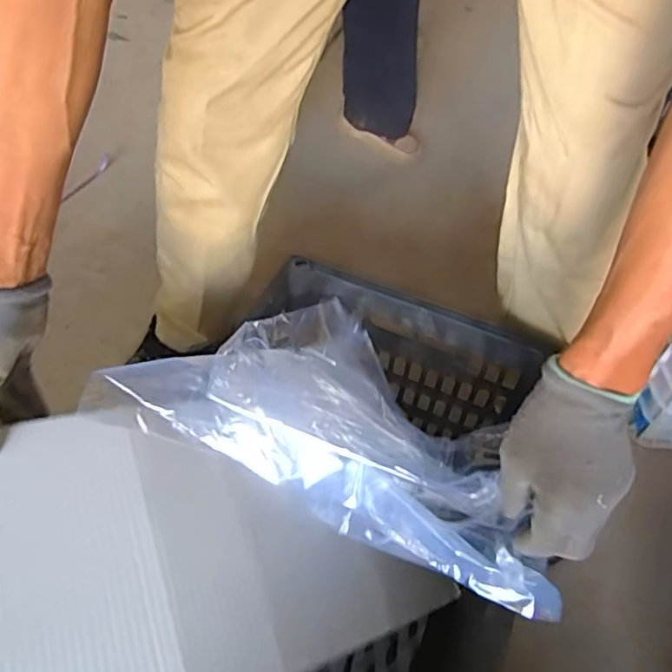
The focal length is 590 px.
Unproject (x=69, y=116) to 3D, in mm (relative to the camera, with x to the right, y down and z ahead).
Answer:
(-175, -144, 385)

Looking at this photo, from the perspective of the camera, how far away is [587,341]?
1.311ft

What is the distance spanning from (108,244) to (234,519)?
0.769 m

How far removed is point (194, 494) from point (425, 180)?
97.6cm

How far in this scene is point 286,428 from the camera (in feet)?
1.717

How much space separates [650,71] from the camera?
1.496 ft

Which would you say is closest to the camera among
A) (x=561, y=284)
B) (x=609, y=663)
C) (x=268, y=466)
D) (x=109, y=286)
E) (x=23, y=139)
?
(x=23, y=139)

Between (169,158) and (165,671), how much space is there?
44.7 centimetres

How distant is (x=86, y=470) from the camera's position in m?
0.478

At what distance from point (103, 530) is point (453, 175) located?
1.057 metres

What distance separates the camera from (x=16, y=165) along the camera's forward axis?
1.251 feet

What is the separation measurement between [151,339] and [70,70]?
0.539 m

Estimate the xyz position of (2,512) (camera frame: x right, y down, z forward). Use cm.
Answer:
(-25.1, 13.3, 44.0)

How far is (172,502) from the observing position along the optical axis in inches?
19.47

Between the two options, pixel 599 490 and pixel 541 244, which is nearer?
pixel 599 490

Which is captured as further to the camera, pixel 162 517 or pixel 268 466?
pixel 268 466

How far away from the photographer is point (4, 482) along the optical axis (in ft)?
1.468

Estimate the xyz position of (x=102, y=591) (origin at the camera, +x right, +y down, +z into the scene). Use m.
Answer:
(-0.176, 0.193, 0.441)

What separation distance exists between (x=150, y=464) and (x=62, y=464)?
69mm

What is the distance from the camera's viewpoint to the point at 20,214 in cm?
39.9

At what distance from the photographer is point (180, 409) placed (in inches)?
21.11

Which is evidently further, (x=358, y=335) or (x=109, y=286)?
(x=109, y=286)

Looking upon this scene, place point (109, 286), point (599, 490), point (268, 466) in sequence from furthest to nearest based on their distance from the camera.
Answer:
point (109, 286) → point (268, 466) → point (599, 490)
